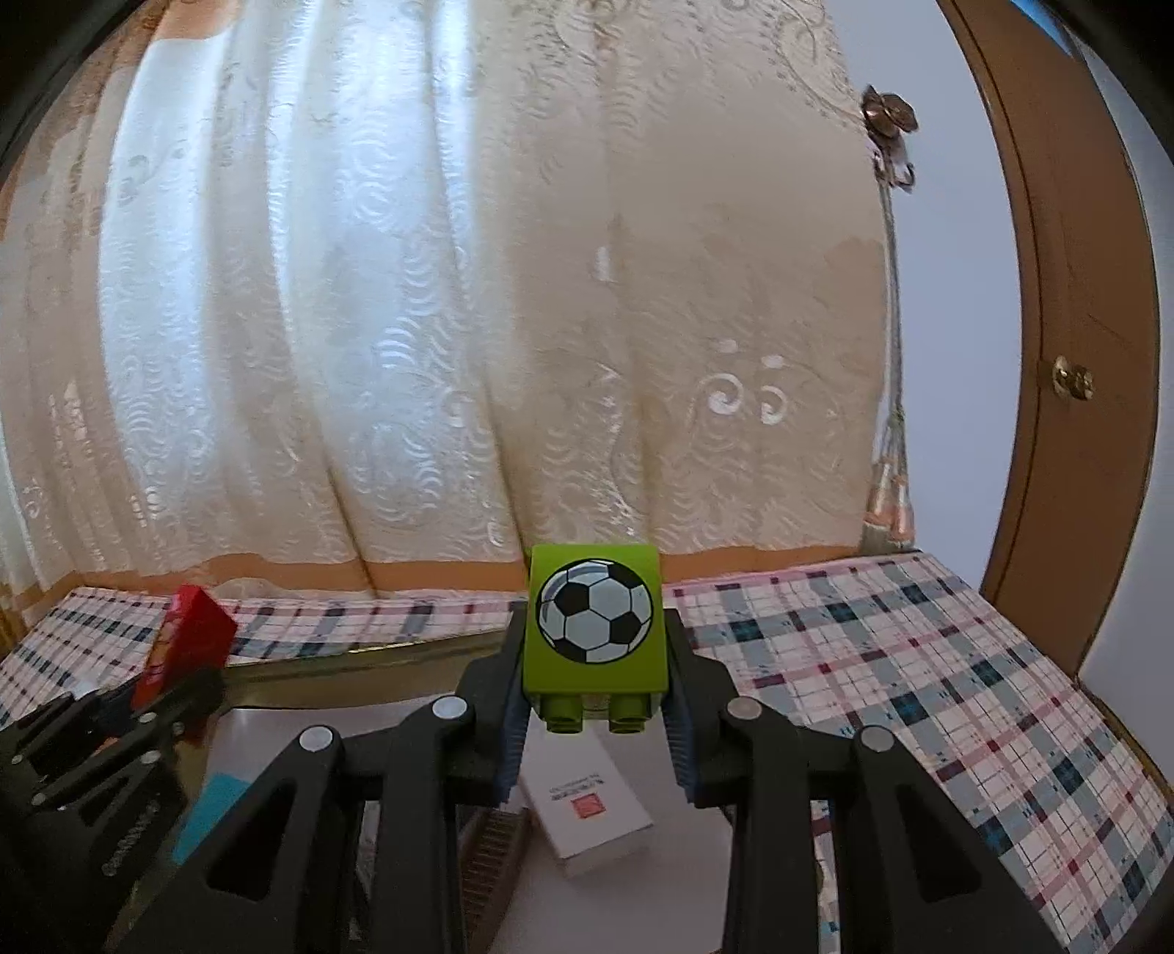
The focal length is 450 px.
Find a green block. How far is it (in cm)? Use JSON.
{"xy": [596, 654], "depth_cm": 9.4}
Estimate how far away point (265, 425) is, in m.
0.291
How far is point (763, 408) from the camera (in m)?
0.306
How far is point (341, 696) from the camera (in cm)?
23.0
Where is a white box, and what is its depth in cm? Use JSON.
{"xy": [593, 820], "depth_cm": 15.1}
